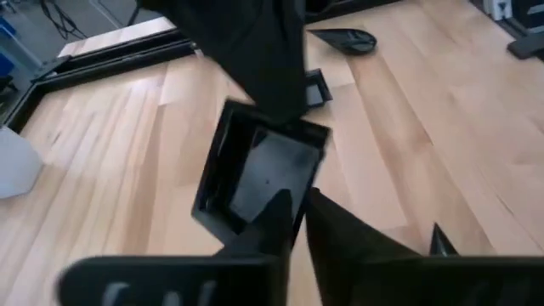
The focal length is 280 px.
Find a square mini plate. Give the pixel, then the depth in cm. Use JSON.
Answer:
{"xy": [258, 173], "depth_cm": 12.7}

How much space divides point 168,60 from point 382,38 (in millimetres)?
350

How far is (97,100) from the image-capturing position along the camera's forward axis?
1.490 feet

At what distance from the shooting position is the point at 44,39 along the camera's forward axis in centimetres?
239.1

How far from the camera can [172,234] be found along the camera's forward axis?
27.3 cm

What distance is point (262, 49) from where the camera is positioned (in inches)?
3.73

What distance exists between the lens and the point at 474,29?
35.6 centimetres

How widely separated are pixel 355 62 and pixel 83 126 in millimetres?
413

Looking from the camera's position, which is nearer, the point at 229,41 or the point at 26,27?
the point at 229,41

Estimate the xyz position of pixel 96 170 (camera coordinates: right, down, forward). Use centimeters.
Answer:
(-23.0, 1.9, 35.4)

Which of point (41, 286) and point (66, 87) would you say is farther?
point (66, 87)

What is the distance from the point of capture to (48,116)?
457mm

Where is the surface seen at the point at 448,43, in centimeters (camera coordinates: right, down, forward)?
(22.4, -14.4, 35.0)

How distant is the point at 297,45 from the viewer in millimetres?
103

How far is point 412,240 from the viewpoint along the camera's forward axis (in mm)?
221

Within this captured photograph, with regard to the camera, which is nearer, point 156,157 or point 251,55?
point 251,55

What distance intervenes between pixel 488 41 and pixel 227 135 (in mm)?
380

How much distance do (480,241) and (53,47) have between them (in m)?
3.091
